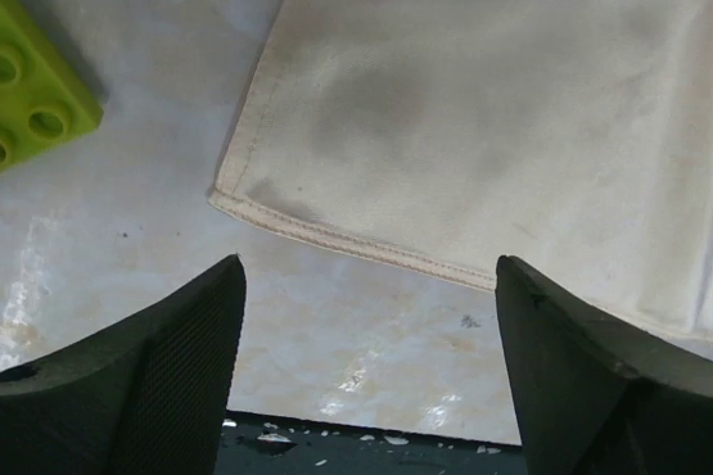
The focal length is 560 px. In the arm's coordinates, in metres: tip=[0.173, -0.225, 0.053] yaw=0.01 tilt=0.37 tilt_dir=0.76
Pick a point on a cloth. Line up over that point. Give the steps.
Cloth: at (578, 84)
Going straight down, the gripper lands at: (335, 184)
Offset right in the picture ≈ 0.081 m
Offset up in the picture ≈ 0.027 m
Picture right, in the arm's axes = (cos(yaw), sin(yaw)) = (cos(0.01), sin(0.01)) = (1.000, 0.010)
Picture up, in the arm's axes = (-sin(yaw), cos(yaw)) = (-0.010, 1.000)
Move = offset right · picture right + offset up · picture up = 0.081 · (1.000, 0.010) + 0.027 · (-0.010, 1.000) = (0.081, 0.028) m
Target = tip + move = (0.173, -0.225) + (0.081, 0.028) = (0.254, -0.197) m
Length of the move = √(0.081² + 0.028²) = 0.086 m
Lined up already (within 0.02 m)? 0.086 ≥ 0.02, so no
